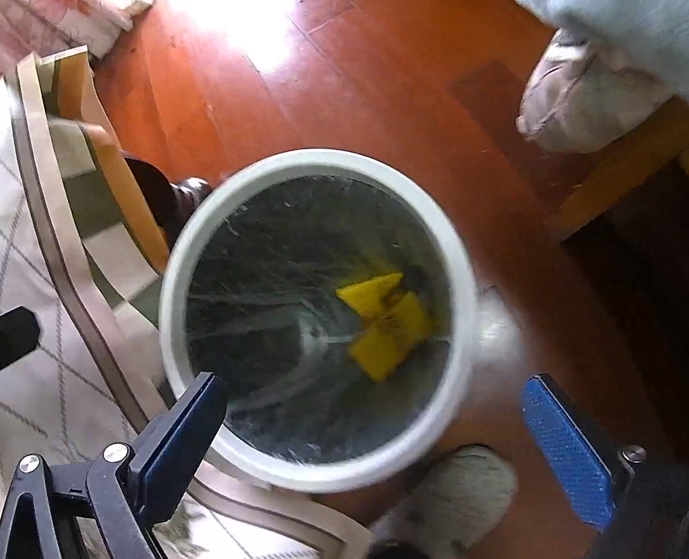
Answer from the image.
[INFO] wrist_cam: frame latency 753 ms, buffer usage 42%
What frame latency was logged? The logged frame latency was 753 ms.
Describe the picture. A gripper with blue pads is held above a round, white-rimmed bin containing something yellow, on a reddish wooden floor with patterned fabric to the left.
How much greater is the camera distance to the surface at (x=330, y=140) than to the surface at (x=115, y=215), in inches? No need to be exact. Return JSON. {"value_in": 8}
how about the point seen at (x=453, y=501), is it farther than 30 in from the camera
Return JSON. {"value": false}
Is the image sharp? No, it looks somewhat blurry, and there is bright glare on the floor at the top.
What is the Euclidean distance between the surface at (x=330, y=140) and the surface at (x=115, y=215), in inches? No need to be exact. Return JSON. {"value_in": 14}
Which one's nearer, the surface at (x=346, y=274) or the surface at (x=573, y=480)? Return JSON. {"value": "surface at (x=573, y=480)"}
